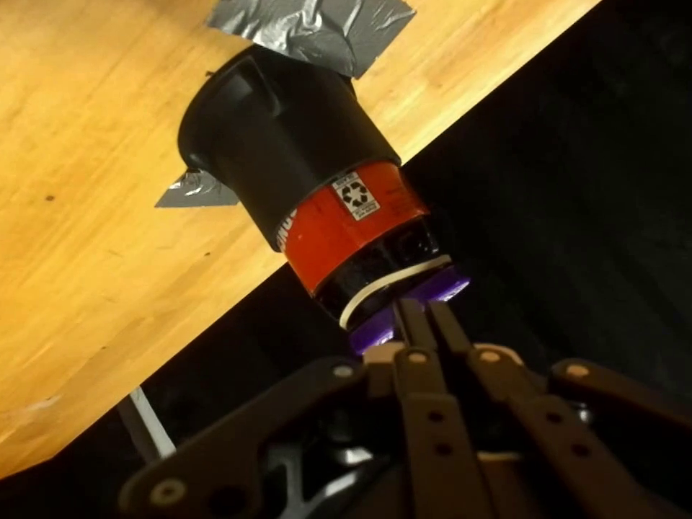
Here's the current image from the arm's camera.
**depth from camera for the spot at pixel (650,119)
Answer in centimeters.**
Roughly 72.9 centimeters.

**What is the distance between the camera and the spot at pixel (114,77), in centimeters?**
Roughly 20.9 centimeters.

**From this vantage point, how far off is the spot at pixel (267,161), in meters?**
Roughly 0.247 meters.

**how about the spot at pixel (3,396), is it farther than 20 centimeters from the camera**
Yes.

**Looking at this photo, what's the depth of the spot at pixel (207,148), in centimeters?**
Roughly 26.6 centimeters.

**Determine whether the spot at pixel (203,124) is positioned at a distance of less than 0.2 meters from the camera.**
No.

